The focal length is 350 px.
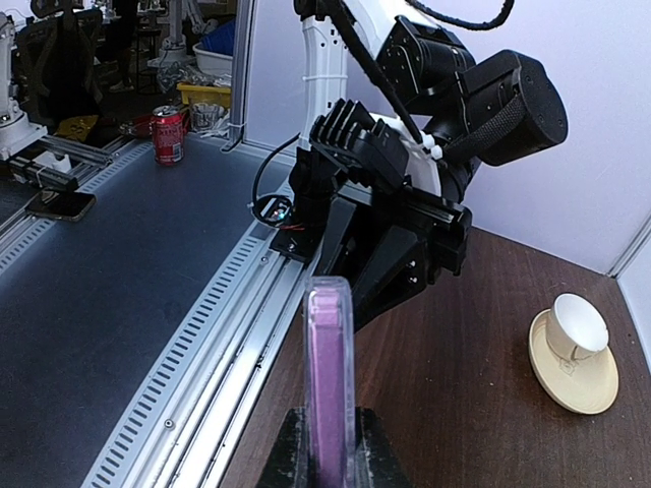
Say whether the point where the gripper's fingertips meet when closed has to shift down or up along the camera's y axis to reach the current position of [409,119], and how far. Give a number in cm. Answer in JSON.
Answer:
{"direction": "up", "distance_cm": 11.3}

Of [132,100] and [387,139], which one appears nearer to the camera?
[387,139]

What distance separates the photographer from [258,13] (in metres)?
0.585

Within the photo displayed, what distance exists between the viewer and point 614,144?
1.754 ft

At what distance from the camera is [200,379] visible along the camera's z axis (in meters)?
0.355

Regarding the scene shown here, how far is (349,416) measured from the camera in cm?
6.9

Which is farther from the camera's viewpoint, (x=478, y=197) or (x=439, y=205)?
(x=478, y=197)

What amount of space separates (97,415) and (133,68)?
12.759 feet

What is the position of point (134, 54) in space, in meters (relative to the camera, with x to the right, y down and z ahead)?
(-2.115, -2.024, 2.938)

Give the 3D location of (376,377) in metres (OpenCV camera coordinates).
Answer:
(0.057, 0.167, 0.399)

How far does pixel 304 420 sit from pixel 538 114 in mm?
201

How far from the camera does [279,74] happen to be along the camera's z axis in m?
0.662

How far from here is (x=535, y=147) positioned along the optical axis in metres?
0.184

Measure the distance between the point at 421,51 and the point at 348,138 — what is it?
0.145m

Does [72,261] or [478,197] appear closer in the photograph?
[72,261]

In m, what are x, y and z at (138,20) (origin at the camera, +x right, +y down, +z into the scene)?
(-2.033, -2.343, 2.750)

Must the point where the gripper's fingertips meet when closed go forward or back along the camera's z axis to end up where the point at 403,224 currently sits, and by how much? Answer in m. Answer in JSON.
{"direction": "forward", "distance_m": 0.105}

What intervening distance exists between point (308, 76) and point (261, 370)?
0.387 metres

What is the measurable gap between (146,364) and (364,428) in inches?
14.39

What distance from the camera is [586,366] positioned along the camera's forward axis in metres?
0.436

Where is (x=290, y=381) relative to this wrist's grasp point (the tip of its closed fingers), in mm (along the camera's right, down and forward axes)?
(-48, 108, 285)

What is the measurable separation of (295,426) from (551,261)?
753 mm

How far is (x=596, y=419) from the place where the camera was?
37.1cm

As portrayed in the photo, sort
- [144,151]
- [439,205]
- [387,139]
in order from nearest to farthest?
[387,139]
[439,205]
[144,151]

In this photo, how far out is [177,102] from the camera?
2.773 ft

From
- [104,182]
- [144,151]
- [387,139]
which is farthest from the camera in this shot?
[144,151]

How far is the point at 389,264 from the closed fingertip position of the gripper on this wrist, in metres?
0.113
